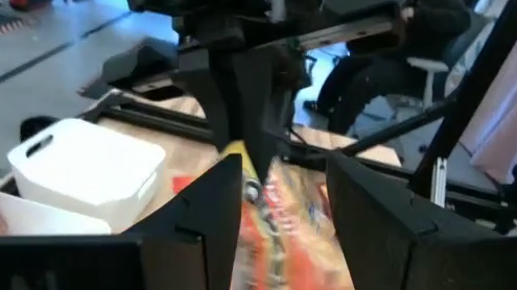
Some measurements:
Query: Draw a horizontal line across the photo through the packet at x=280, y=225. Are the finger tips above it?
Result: Yes.
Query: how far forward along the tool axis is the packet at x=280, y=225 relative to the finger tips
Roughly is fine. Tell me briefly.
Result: The packet at x=280, y=225: 4 centimeters.
